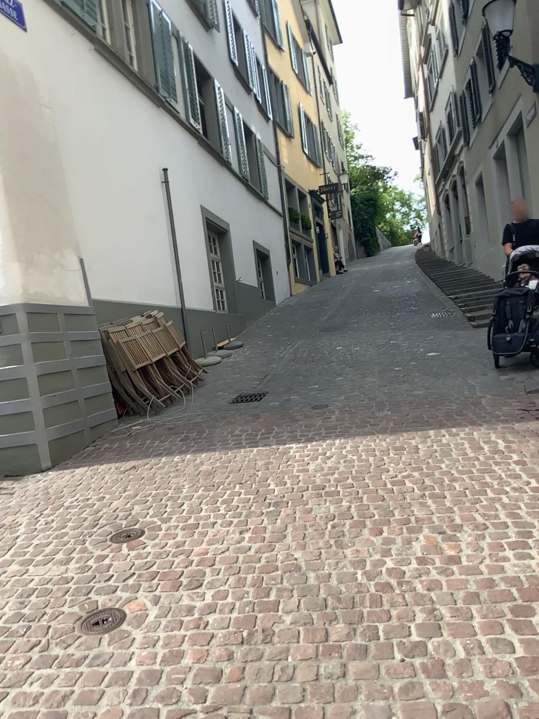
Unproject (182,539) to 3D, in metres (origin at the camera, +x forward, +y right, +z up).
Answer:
(3.17, -0.45, -0.99)

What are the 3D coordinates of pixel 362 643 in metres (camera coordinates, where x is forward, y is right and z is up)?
(2.17, 0.34, -1.06)

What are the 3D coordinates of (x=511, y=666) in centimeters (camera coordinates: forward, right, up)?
(199, 81, -105)

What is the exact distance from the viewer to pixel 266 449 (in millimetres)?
4496

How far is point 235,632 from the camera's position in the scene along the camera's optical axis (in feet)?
7.60

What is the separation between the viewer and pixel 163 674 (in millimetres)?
2127

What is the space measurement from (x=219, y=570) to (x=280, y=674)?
2.61ft

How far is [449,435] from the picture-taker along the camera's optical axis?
4.38 meters

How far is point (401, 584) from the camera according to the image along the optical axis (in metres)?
2.52

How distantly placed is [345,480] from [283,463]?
562mm

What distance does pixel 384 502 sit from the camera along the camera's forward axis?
334 centimetres

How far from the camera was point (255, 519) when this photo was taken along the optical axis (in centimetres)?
330

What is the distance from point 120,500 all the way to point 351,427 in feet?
6.47

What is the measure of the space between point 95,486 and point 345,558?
204cm

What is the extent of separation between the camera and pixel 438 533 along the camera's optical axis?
115 inches

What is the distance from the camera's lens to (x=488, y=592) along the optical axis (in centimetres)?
239
